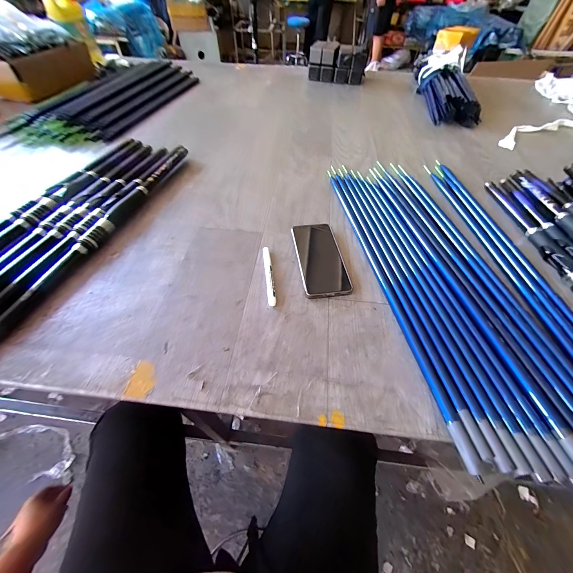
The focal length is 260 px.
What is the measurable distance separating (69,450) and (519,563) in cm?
149.1

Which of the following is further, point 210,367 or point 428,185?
point 428,185

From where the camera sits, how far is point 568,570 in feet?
2.509

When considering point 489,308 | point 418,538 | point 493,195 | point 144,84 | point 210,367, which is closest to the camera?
point 210,367

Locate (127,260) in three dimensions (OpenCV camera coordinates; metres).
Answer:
(-0.272, -0.045, 0.443)

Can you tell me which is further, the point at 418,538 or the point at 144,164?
the point at 418,538

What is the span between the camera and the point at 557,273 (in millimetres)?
434

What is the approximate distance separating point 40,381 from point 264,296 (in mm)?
296

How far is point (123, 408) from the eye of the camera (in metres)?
0.446

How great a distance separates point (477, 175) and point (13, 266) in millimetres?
941

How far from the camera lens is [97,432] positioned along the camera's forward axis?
427 millimetres

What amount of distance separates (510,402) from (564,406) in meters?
0.060

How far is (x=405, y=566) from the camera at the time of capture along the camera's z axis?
767 mm

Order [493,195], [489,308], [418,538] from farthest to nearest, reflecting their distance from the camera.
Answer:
[418,538]
[493,195]
[489,308]

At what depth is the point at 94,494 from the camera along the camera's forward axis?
1.274 ft

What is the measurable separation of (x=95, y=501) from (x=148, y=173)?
0.596m

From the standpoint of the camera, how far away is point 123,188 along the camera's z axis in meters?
0.534

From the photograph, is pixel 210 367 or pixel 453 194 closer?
pixel 210 367

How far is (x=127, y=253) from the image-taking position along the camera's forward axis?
1.491 feet

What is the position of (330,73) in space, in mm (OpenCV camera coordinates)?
(180, -871, 1054)

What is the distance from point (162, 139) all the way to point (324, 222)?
0.518 m

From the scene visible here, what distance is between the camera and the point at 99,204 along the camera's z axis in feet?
1.647

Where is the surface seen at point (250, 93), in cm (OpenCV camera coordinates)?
(-13.6, -72.5, 96.8)
